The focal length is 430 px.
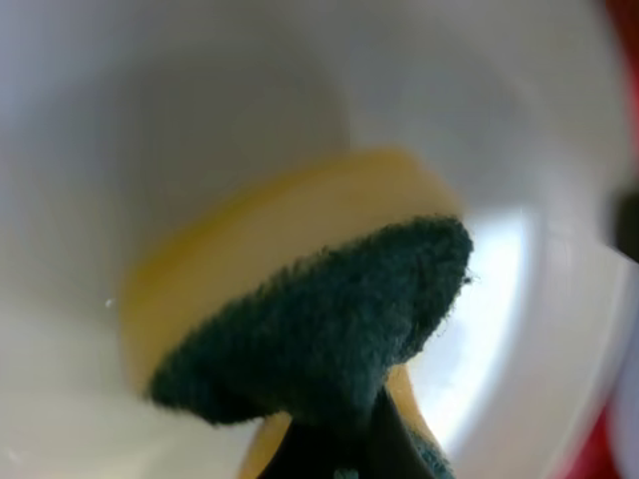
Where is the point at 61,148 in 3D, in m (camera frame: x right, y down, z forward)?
(-0.040, -0.014, 0.070)

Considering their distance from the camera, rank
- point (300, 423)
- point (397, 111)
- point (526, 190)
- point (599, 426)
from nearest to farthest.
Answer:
point (300, 423)
point (397, 111)
point (526, 190)
point (599, 426)

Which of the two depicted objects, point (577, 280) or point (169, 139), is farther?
point (577, 280)

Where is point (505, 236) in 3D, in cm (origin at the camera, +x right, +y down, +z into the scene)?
(5.2, -0.1, 11.8)

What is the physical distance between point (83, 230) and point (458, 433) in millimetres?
120

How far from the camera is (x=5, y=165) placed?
0.222 ft

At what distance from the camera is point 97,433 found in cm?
8.6

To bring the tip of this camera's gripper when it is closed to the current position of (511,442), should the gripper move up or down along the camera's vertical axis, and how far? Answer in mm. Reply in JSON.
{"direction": "down", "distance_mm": 34}

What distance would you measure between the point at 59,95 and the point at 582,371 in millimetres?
160

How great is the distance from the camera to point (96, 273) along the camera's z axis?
7.7 cm

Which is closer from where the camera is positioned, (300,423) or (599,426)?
(300,423)

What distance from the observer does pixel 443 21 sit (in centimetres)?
9.0

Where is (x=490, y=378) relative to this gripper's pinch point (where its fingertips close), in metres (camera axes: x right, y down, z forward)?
(0.048, 0.010, 0.037)

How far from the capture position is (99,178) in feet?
0.237

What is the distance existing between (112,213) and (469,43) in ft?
0.266

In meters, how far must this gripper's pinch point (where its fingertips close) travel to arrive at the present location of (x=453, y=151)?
0.061

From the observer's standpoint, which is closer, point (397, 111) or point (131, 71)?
point (131, 71)

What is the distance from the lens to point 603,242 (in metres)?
0.126

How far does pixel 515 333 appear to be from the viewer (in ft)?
0.425

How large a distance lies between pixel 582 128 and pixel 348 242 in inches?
3.15

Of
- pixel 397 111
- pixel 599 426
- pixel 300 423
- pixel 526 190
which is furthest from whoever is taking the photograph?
pixel 599 426

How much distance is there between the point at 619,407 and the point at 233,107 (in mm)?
180

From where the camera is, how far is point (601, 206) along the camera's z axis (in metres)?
0.124

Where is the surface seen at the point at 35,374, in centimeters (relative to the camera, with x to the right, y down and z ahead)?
(-4.9, 2.3, 7.8)

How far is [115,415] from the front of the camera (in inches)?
3.41

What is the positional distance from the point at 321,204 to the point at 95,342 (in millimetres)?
49

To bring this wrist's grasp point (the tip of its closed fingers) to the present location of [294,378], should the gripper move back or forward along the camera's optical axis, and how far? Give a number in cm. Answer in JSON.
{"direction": "back", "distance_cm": 2.6}
